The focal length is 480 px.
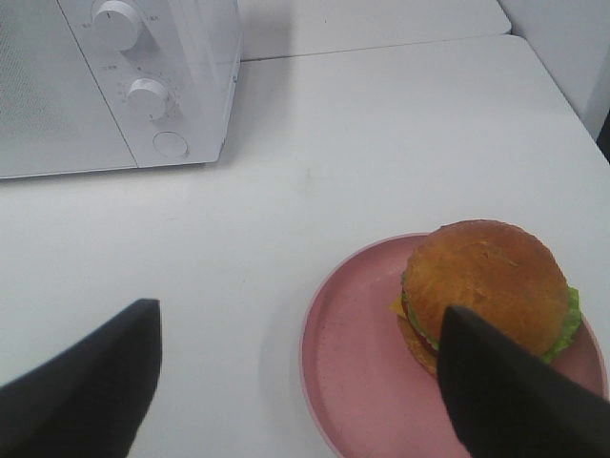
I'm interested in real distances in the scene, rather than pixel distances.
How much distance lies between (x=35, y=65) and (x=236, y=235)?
24.5 centimetres

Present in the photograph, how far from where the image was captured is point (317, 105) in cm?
61.2

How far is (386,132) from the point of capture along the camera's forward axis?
558 millimetres

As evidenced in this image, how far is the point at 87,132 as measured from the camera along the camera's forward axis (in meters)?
0.51

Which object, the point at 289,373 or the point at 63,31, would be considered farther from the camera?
the point at 63,31

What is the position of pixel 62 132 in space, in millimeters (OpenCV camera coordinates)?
(-256, -83, 506)

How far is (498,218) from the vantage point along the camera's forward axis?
44.9cm

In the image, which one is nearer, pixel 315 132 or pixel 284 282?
pixel 284 282

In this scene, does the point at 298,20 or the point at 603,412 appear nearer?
the point at 603,412

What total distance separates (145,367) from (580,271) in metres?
0.40

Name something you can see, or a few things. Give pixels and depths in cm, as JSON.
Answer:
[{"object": "burger", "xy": [481, 282], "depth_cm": 28.9}, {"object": "pink plate", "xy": [347, 371], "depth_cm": 35.6}]

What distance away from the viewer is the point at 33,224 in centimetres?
51.5

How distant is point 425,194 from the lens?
1.576ft

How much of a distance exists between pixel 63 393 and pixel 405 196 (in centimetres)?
43.5

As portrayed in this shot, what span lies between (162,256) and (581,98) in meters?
0.49

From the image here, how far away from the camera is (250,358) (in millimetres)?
377

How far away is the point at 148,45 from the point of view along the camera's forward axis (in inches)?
17.02

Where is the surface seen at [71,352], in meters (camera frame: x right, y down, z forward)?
(-0.040, 0.024, 0.083)
